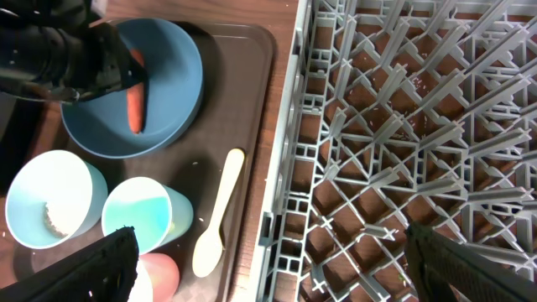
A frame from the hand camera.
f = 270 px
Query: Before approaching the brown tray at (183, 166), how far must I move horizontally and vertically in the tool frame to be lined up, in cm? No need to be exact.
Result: Move the gripper 11 cm to the left and 10 cm down.
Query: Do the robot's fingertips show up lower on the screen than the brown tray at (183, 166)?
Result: Yes.
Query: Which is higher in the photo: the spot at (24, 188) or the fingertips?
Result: In the photo, the spot at (24, 188) appears higher than the fingertips.
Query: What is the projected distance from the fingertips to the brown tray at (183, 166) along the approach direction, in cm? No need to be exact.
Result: Still 25 cm.
